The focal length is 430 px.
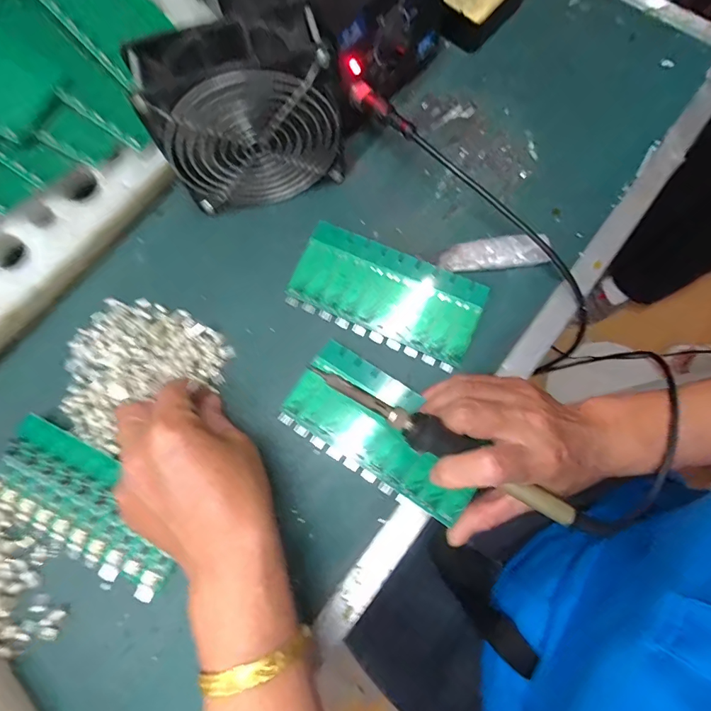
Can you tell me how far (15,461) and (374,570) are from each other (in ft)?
0.834

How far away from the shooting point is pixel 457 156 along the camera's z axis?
0.355 meters

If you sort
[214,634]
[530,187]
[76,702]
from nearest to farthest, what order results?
[214,634] < [76,702] < [530,187]

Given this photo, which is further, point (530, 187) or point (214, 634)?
point (530, 187)

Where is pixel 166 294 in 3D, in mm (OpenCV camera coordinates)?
(-146, -47, 333)

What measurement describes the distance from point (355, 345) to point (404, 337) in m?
0.037

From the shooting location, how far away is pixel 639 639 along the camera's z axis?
216 mm

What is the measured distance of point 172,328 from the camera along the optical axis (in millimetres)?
321

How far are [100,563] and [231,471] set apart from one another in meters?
0.131

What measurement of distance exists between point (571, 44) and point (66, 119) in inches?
16.03

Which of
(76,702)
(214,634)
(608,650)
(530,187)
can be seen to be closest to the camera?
(214,634)

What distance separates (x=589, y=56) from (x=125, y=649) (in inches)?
22.71

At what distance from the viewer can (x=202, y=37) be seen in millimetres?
245

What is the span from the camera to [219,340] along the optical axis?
0.323m

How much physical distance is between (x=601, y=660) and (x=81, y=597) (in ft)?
1.057

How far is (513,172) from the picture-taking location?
1.154 ft

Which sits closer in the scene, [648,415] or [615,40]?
[648,415]

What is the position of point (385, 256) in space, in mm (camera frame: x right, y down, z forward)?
(23, -75, 325)

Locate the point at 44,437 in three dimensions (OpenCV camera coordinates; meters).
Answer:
(-0.214, 0.056, 0.299)

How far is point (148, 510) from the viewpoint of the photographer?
0.232 metres

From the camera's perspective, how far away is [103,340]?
321 millimetres

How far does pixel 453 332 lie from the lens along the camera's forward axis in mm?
315

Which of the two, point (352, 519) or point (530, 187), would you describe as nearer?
point (352, 519)
